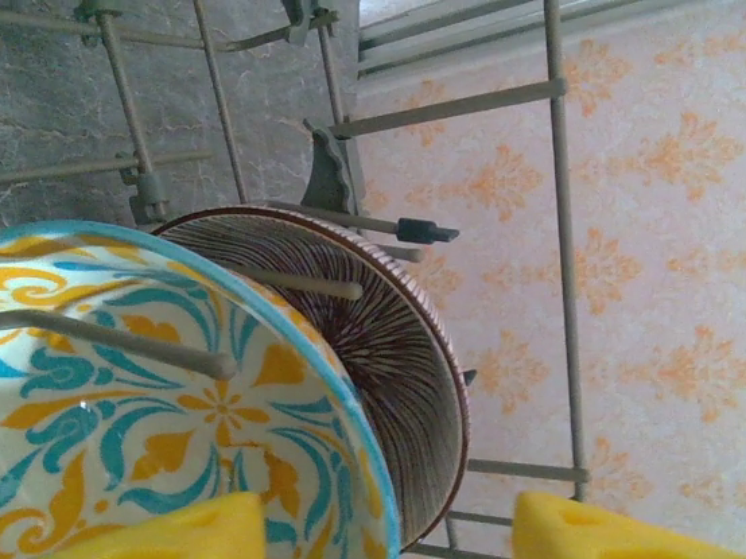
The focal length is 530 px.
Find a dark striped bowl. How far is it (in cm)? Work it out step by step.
Position in the image: (389, 356)
Endpoints: (243, 205), (461, 481)
Apparent span = sqrt((461 - 243)^2 + (481 - 205)^2) = 352 px
True span ≈ 9.2 cm
Distance = focal length * true span / apparent span = 530 * 9.2 / 352 = 13.9 cm
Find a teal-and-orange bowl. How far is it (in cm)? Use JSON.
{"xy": [152, 404], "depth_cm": 15.8}
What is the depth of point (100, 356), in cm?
14.9
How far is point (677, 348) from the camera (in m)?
0.33
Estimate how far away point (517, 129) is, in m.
0.40
